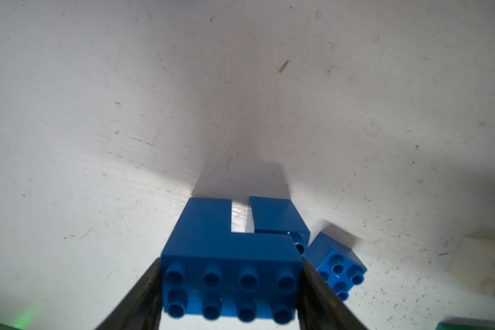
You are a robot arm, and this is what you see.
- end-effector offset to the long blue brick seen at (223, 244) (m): 0.003 left, 0.016 up, 0.001 back
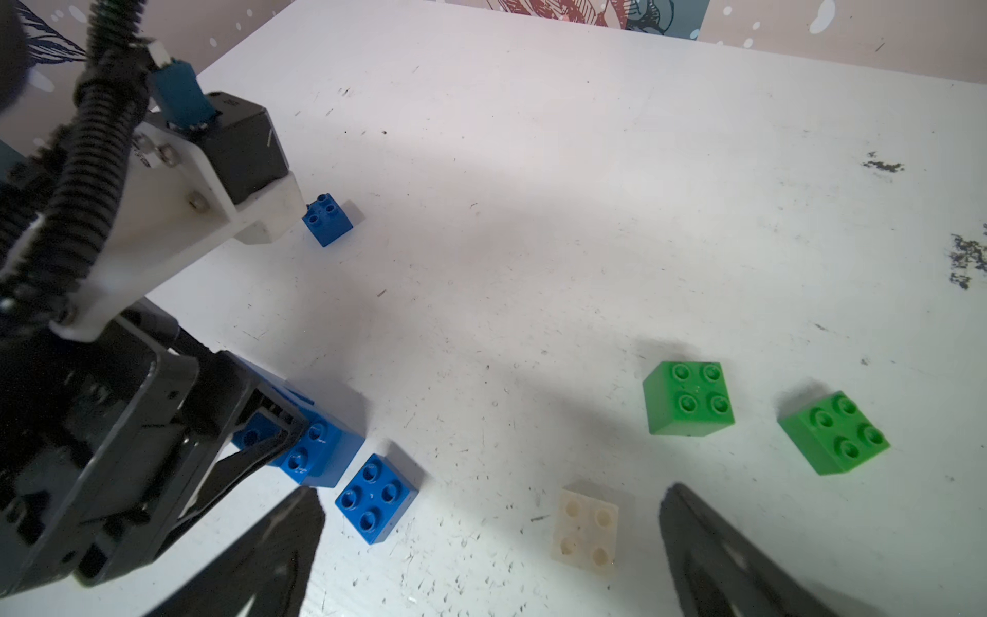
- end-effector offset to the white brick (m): 0.049 right, 0.088 down, 0.051 forward
